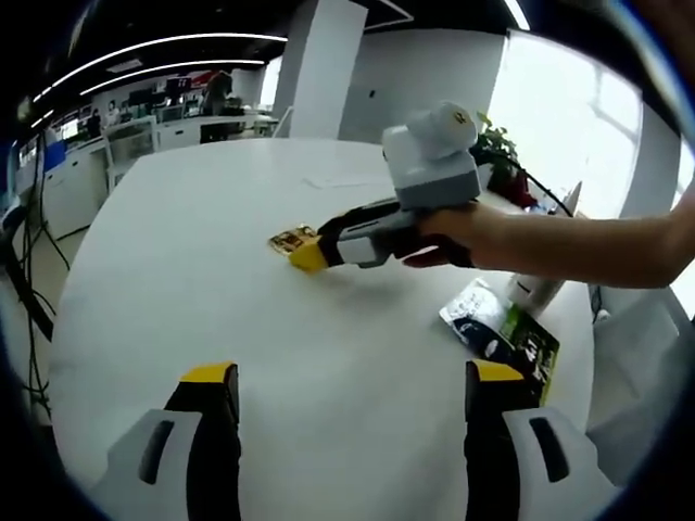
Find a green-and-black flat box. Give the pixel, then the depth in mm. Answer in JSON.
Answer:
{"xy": [532, 347], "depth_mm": 189}

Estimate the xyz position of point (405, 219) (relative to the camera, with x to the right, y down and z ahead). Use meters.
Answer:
(0.040, -0.031, 0.171)

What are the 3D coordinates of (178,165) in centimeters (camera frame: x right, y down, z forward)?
(-45.4, -24.8, 43.4)

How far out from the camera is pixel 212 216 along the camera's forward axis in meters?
0.275

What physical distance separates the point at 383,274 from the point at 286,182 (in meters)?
0.283

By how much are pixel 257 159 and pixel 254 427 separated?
59.4 cm

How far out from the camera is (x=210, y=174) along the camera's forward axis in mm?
402

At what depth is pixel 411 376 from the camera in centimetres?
15.7

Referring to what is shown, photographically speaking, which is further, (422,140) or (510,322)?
(510,322)

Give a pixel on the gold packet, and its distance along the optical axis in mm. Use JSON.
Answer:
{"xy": [291, 239], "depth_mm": 269}

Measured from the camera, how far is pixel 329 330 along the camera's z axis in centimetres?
17.8

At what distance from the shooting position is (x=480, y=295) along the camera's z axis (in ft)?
0.820

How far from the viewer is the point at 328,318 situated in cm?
18.8

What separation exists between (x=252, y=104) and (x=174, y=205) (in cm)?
599.9

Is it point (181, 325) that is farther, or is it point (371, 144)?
point (371, 144)

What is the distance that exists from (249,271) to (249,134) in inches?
136.71

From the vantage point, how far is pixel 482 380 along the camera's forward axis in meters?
0.081

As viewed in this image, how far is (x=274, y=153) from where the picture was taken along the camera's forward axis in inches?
23.56

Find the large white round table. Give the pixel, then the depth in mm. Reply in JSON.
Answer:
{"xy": [196, 282], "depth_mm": 181}

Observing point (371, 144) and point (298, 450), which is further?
point (371, 144)

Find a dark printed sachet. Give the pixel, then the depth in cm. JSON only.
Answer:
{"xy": [478, 309], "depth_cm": 22.7}
